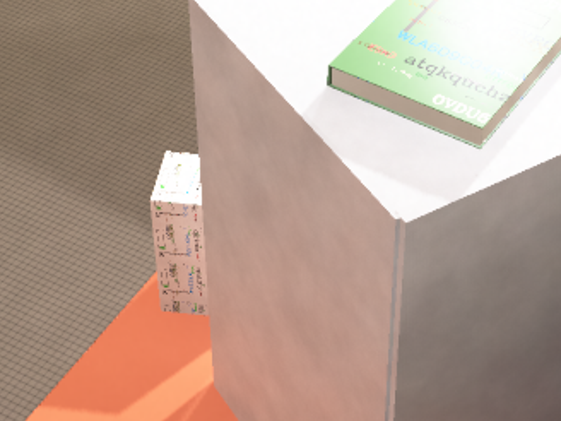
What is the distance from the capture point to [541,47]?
3.403ft

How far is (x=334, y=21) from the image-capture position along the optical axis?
1.092 metres

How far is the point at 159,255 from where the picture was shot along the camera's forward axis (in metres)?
1.454

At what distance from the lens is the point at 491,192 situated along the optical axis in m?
0.970

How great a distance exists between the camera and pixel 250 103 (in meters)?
1.090

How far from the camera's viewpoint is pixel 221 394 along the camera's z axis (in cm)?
143.1

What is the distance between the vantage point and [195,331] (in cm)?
149.2

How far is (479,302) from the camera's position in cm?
104.5

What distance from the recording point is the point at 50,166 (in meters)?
2.778
